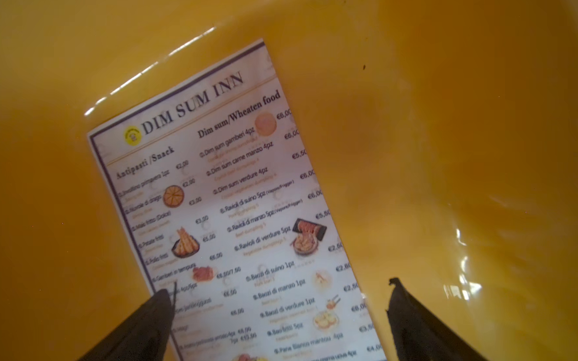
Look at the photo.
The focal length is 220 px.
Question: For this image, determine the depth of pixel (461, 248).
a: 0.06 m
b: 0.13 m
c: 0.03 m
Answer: b

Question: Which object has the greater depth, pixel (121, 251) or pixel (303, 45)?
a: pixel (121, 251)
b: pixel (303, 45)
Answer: a

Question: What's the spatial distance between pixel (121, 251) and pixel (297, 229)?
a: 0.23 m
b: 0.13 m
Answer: b

